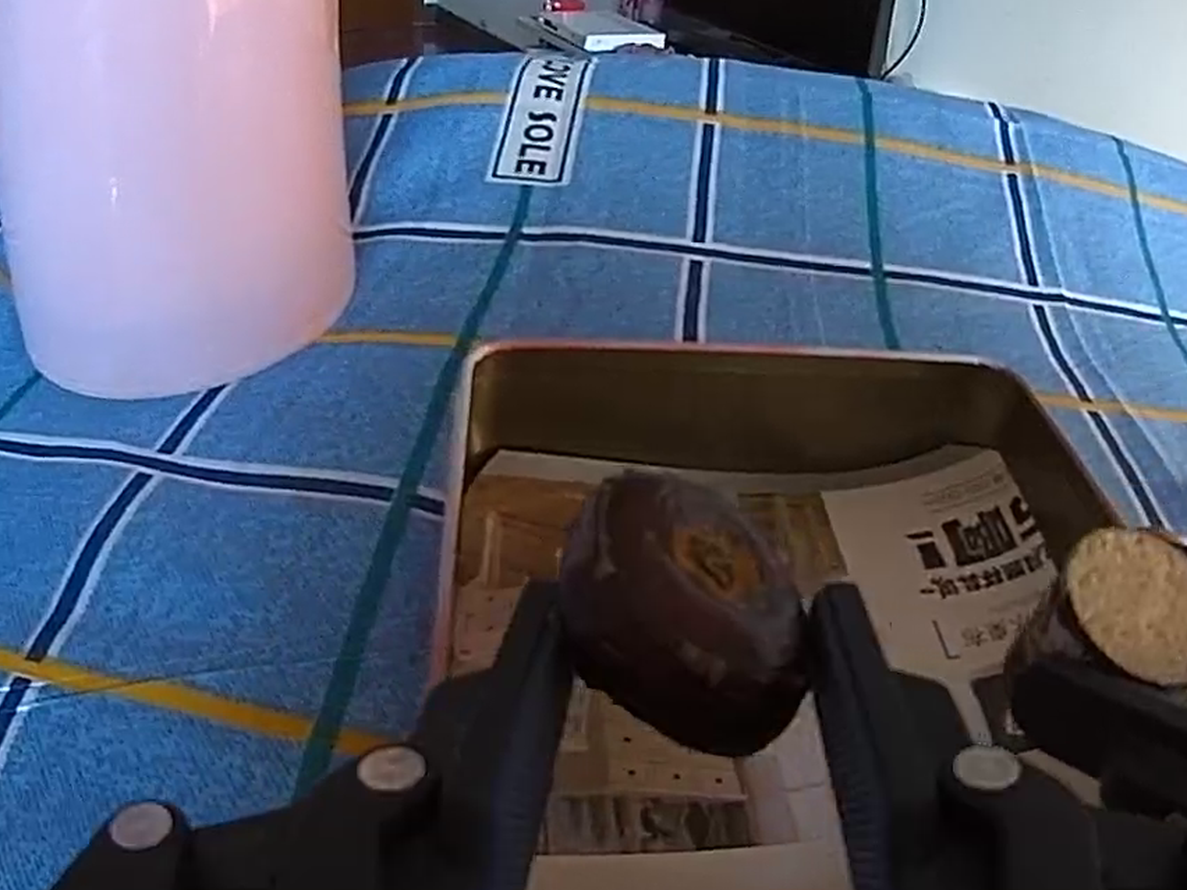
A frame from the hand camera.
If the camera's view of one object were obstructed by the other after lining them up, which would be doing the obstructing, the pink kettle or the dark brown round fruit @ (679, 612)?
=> the dark brown round fruit
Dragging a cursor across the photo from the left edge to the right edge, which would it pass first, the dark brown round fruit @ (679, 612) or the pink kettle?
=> the pink kettle
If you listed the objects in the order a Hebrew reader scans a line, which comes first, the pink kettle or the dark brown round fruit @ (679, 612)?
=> the dark brown round fruit
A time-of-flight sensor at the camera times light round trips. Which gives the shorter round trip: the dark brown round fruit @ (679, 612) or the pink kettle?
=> the dark brown round fruit
